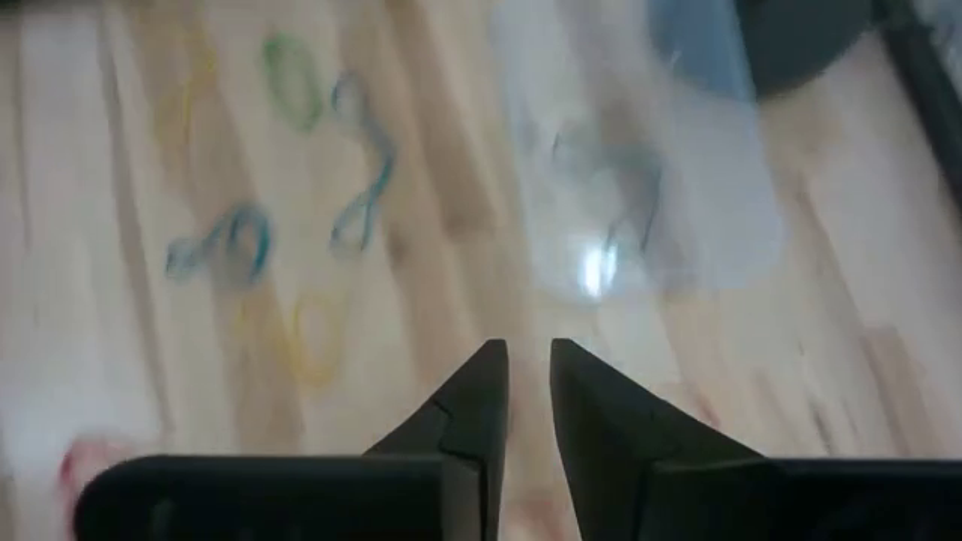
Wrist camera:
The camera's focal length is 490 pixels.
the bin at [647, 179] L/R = right
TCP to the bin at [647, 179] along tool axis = 26.3 centimeters
